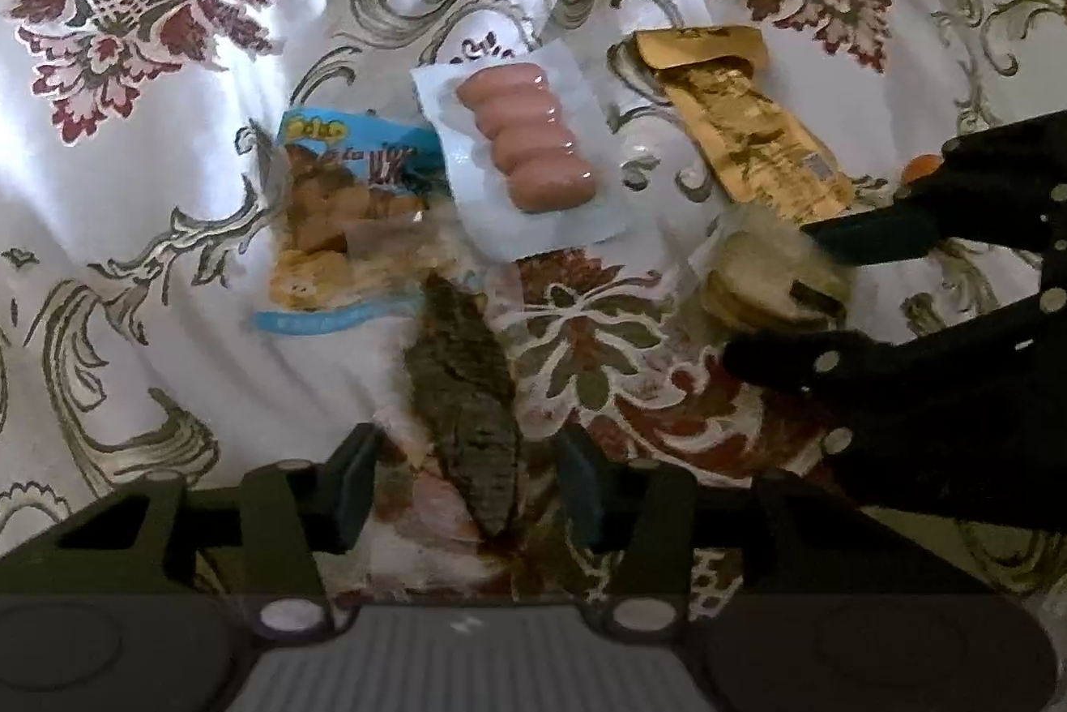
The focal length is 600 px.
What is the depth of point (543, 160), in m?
0.21
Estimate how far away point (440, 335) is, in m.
0.18
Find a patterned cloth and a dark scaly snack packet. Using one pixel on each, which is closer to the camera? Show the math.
Patterned cloth: at (79, 29), depth ≈ 20.5 cm
Dark scaly snack packet: at (462, 384), depth ≈ 16.7 cm
Compare the depths: 16.7 < 20.5
Closer: dark scaly snack packet
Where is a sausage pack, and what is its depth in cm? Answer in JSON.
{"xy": [529, 150], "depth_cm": 21.0}
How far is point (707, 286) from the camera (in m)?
0.18
